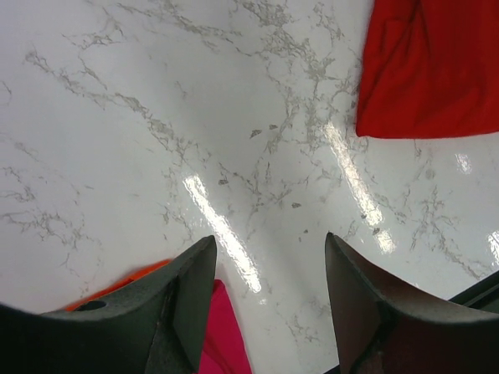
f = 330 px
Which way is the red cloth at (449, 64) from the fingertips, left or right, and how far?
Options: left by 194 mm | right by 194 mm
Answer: right by 194 mm
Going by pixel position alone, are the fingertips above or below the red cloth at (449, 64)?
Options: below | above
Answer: below
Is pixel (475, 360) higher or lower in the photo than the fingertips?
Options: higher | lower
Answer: lower
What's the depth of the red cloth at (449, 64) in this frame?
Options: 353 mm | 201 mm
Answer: 353 mm
